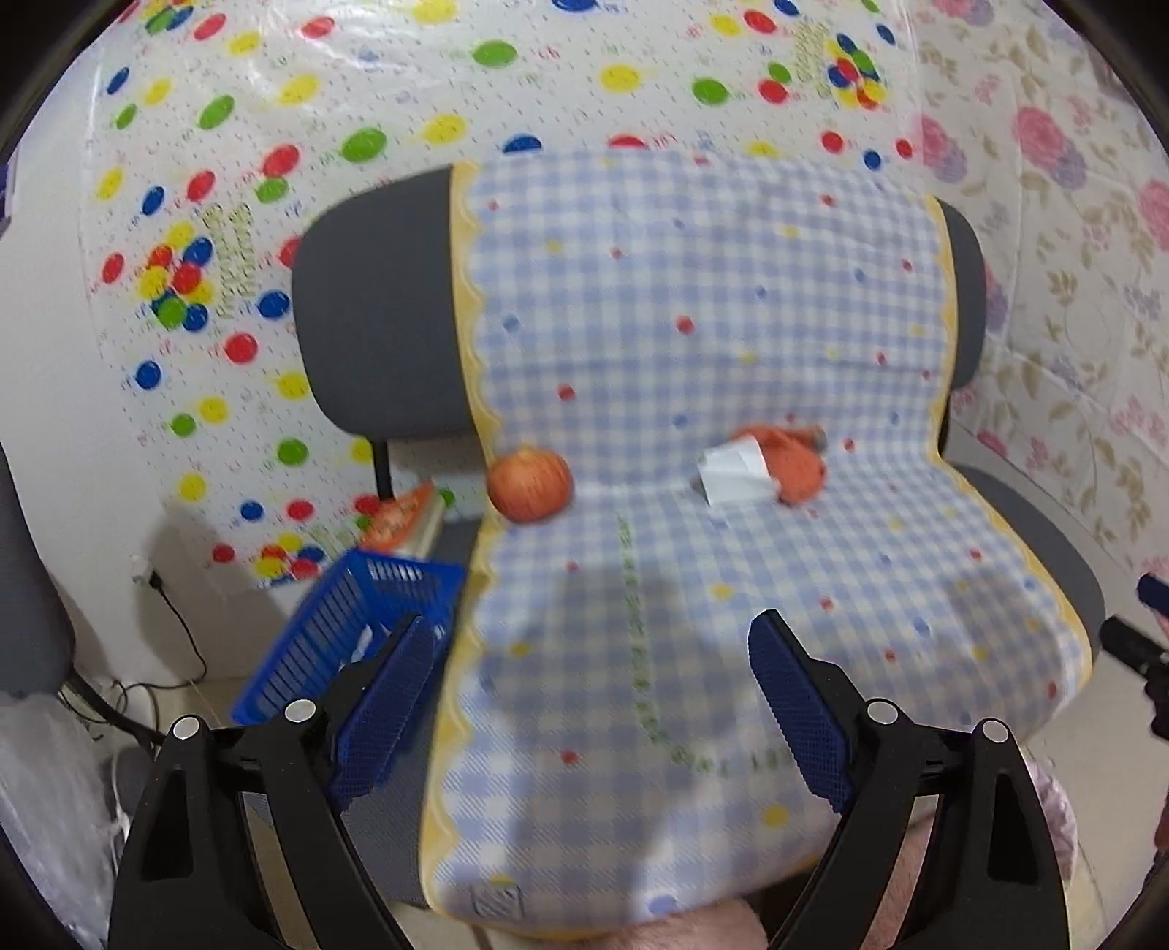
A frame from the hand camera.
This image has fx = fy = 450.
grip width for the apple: 0.085 meters
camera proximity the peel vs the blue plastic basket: The blue plastic basket
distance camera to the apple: 0.413 meters
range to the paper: 0.408 meters
